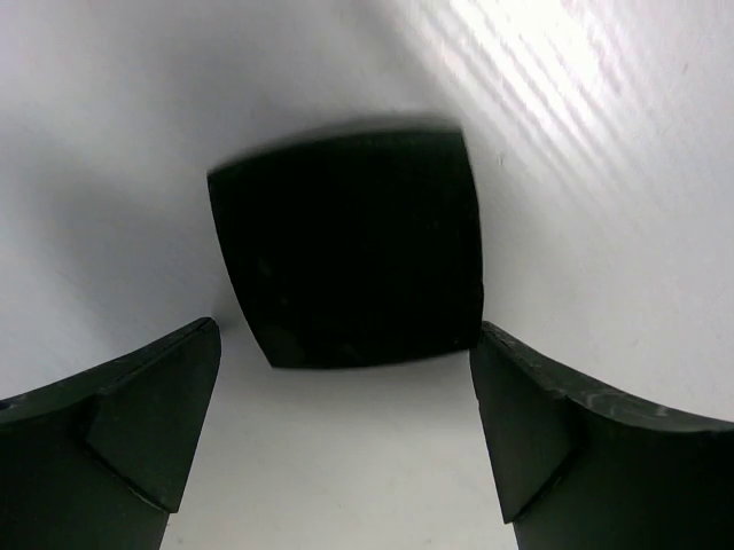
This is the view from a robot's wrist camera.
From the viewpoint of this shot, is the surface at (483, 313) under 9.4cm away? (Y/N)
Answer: N
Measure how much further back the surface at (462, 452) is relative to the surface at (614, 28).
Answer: 7.3cm
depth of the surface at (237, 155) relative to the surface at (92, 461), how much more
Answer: 4.2cm
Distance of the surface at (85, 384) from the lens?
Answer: 8.9cm
